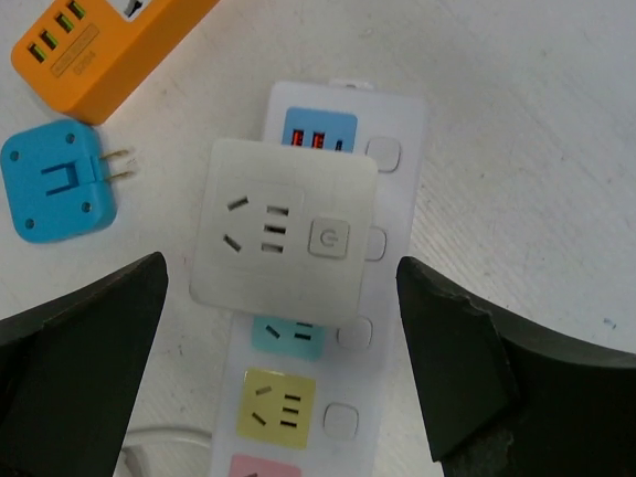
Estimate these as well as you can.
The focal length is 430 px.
width (the plug at (287,211)): 2.3 in.
depth order the white power strip at (301,396) vs the plug at (287,211) - farther: The white power strip.
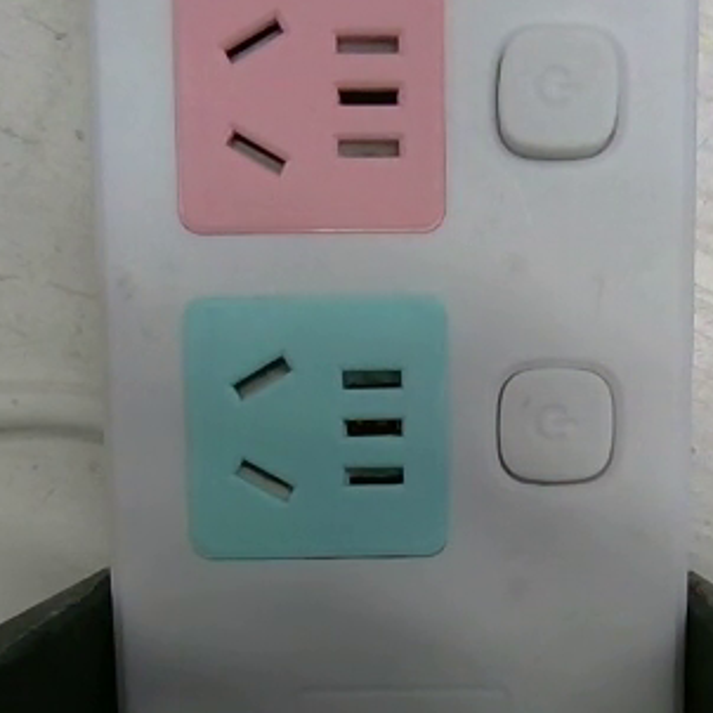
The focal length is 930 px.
width (the teal socket): 1.3 in.
